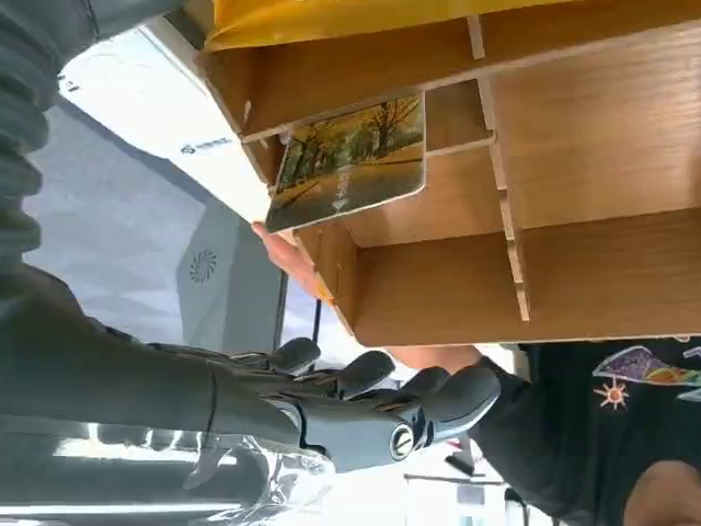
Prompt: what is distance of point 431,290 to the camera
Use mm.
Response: 261 mm.

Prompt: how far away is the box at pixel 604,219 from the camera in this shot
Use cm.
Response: 23.9 cm.

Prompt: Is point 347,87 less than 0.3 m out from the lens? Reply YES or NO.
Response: YES.

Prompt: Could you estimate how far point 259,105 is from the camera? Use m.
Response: 0.190 m.

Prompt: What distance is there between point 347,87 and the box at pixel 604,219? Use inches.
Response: 6.0 in.

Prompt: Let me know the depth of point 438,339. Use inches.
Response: 9.8 in.

